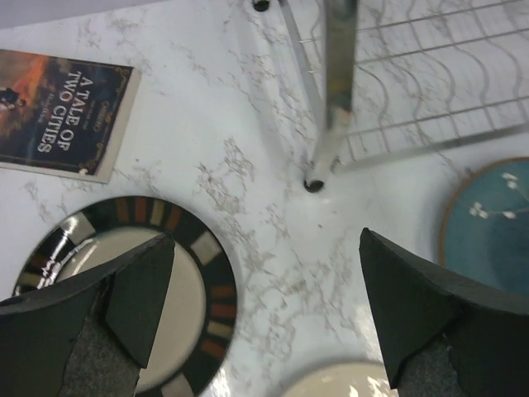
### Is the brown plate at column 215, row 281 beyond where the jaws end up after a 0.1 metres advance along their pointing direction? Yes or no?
no

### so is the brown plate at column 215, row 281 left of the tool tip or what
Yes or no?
yes

